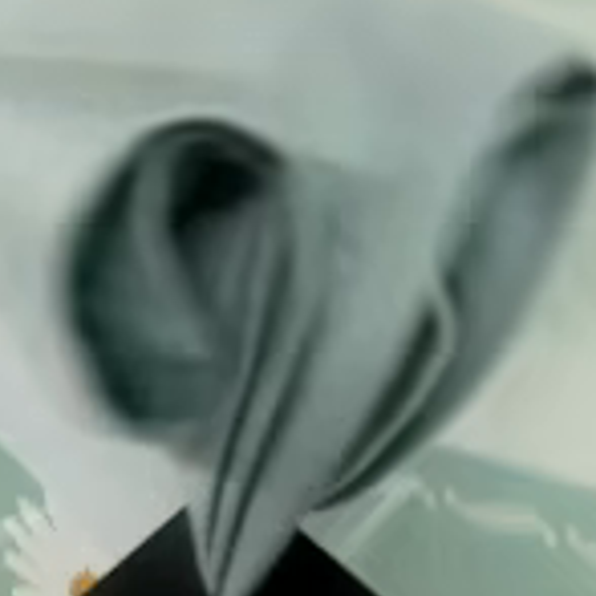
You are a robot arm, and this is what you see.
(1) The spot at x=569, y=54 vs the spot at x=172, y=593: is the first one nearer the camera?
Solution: No
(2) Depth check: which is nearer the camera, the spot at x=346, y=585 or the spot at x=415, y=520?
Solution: spot at x=346, y=585
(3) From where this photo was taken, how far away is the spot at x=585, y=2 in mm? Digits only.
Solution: 216
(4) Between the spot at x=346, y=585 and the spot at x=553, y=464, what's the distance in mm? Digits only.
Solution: 143
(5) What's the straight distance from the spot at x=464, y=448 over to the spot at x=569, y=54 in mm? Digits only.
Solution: 118
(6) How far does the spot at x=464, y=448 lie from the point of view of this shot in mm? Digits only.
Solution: 282
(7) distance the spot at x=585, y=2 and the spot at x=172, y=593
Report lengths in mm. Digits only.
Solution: 158
